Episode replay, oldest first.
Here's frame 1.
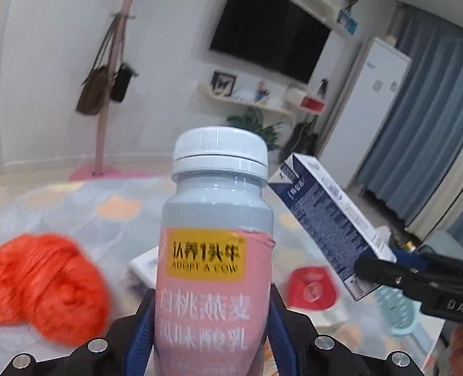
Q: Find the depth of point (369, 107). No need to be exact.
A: 2.34 m
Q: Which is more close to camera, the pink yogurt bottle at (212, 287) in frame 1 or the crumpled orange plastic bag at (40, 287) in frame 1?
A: the pink yogurt bottle
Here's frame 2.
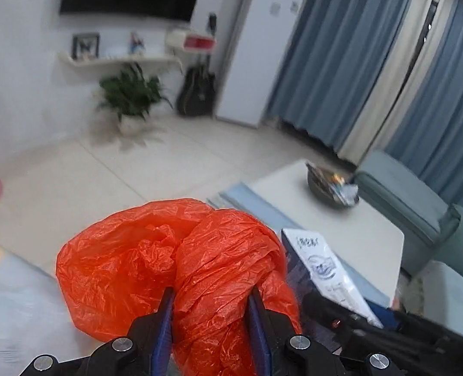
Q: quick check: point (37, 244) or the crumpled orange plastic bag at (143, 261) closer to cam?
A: the crumpled orange plastic bag at (143, 261)
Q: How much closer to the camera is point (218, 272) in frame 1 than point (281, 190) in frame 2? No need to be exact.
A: 0.95 m
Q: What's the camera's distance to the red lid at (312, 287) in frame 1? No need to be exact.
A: 0.27 m
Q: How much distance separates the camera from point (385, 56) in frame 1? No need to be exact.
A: 2.09 m
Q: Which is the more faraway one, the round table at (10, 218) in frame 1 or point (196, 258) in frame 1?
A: the round table at (10, 218) in frame 1
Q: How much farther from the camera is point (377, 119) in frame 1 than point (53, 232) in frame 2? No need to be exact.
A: 1.36 m
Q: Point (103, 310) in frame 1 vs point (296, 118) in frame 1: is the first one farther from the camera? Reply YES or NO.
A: NO
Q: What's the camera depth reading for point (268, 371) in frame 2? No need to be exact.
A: 0.06 m
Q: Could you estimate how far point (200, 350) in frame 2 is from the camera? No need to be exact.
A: 0.09 m
